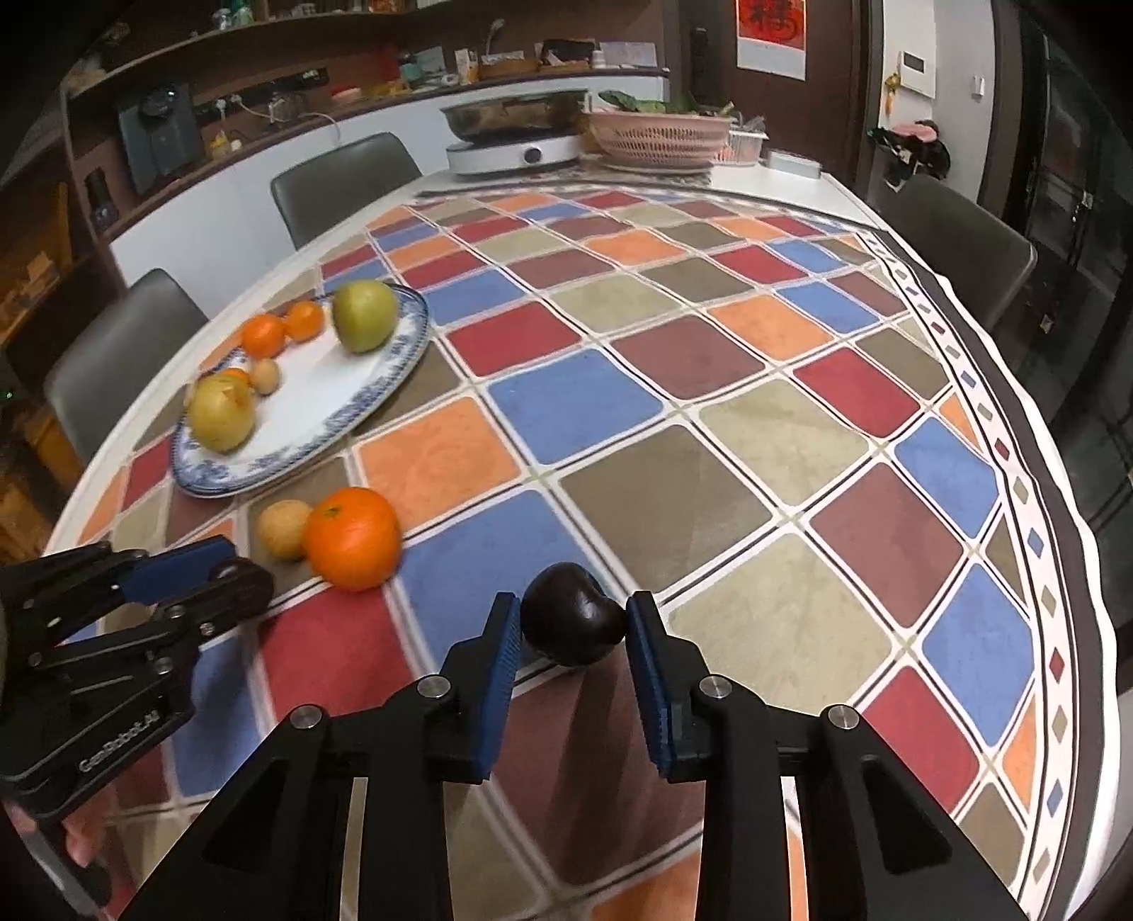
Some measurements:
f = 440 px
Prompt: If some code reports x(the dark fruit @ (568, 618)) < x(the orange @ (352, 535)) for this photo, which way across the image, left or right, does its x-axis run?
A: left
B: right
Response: A

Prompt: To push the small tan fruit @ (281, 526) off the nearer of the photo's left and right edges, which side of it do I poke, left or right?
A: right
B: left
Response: A

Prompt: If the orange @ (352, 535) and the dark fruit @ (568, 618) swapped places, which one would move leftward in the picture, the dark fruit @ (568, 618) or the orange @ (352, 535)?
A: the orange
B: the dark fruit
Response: B

